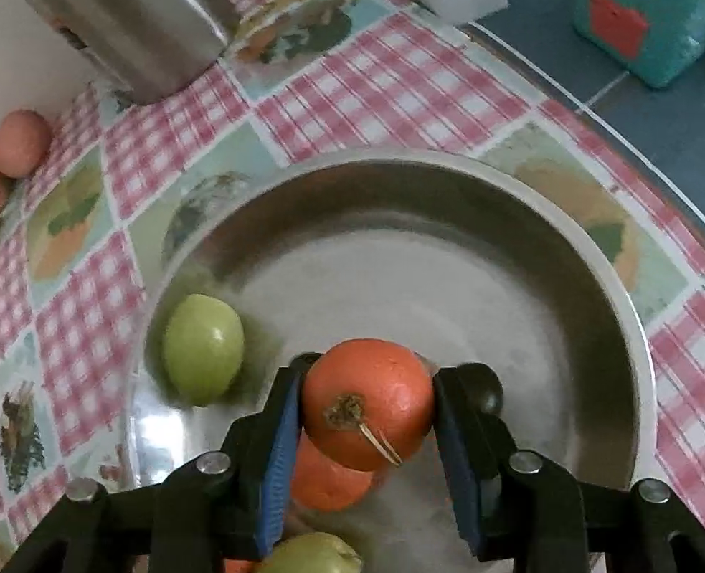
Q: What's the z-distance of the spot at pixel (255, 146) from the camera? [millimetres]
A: 260 mm.
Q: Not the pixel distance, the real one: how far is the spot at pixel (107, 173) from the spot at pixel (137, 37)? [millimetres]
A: 112 mm.
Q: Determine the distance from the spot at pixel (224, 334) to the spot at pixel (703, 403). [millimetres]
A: 217 mm.
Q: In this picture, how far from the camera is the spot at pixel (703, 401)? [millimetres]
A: 138 mm.
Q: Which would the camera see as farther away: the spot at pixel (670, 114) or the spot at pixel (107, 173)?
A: The spot at pixel (107, 173).
